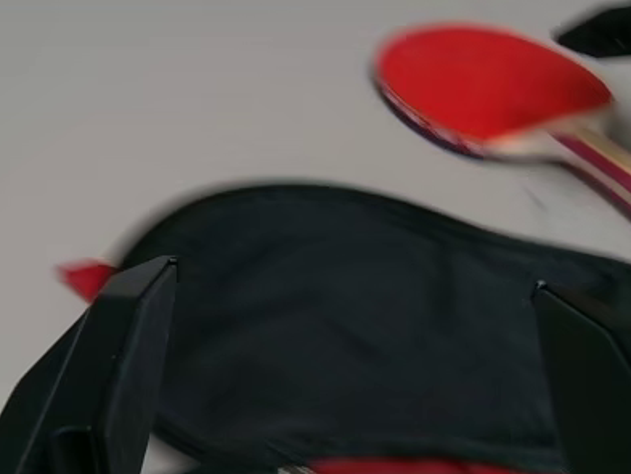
**Question:** Which is further off, pixel (20, 460) or pixel (524, 90)?
**Answer:** Pixel (524, 90) is more distant.

**Question:** i need the depth for pixel (69, 391)
**Answer:** Roughly 8.1 cm.

**Question:** Pixel (626, 399) or pixel (60, 318): which one is farther away from the camera?
**Answer:** I'd go with pixel (60, 318).

**Question:** Checking: how far is pixel (58, 436) from my camera right now?
**Answer:** I'd estimate 7.5 cm.

**Question:** Estimate depth: pixel (109, 375).
**Answer:** Close to 8.4 cm.

